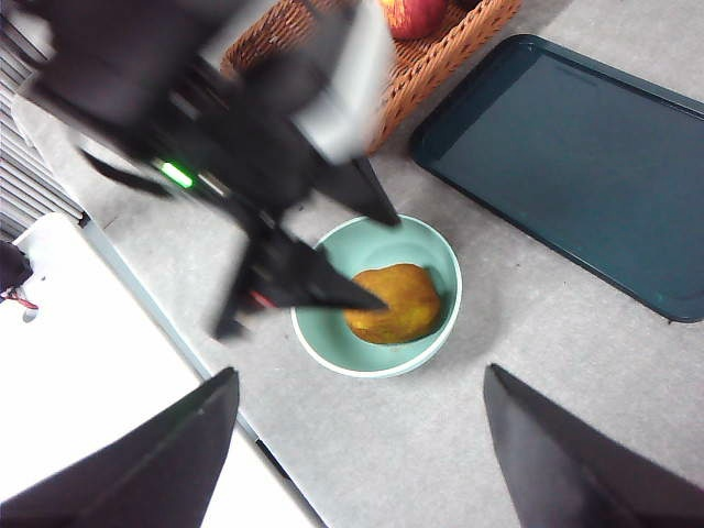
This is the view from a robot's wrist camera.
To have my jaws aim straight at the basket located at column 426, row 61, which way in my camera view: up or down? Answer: Move the hand up.
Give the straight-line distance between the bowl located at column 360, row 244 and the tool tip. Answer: Roughly 25.6 centimetres.
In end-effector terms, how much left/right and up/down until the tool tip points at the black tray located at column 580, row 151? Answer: 17.4 centimetres to the right and 1.1 centimetres up, roughly.
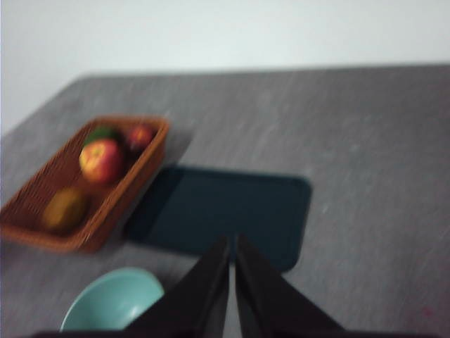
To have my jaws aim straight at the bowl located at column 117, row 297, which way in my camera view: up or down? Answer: Move the hand down.
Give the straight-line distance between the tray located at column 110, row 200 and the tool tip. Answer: Roughly 38.4 centimetres.
